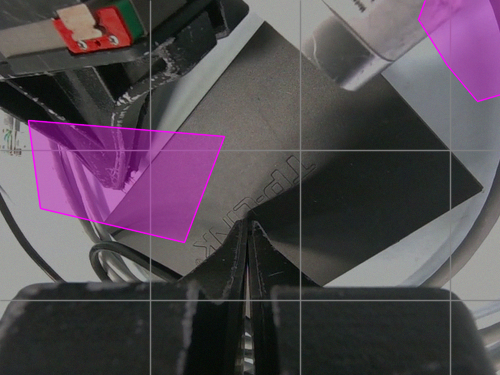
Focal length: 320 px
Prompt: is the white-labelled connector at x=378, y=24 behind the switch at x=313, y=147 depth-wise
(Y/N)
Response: N.

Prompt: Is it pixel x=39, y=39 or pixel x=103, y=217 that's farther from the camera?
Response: That would be pixel x=103, y=217.

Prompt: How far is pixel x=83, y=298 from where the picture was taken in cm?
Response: Looks like 3.4 centimeters.

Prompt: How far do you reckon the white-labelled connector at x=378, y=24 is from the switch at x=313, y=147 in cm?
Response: 7.6 centimeters

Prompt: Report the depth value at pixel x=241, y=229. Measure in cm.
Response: Roughly 13.3 centimeters.

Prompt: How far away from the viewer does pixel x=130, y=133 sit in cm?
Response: Its depth is about 14.4 centimeters.

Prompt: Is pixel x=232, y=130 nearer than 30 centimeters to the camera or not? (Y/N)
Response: Y.

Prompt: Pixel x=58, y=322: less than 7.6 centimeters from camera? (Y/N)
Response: Y.

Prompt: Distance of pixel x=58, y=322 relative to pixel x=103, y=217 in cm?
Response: It comes to 18.8 centimeters.

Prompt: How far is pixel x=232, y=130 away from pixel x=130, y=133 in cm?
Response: Estimated: 4.6 centimeters.

